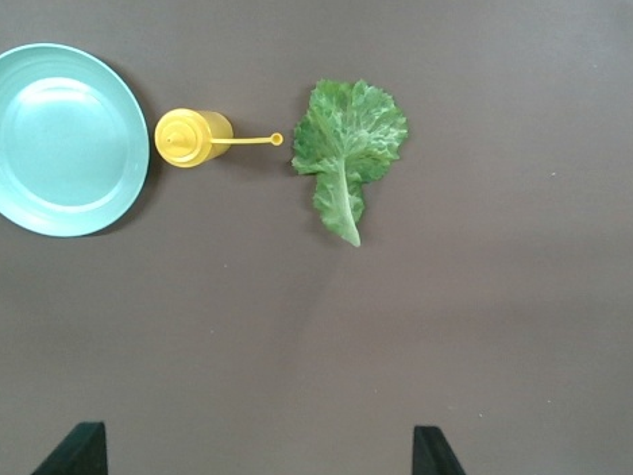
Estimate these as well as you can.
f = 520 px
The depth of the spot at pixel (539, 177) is 585 millimetres.
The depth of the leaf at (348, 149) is 550 millimetres.
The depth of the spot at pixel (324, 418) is 645 millimetres.
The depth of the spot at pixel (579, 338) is 629 millimetres.
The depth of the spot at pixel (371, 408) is 643 millimetres.
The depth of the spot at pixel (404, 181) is 582 millimetres.
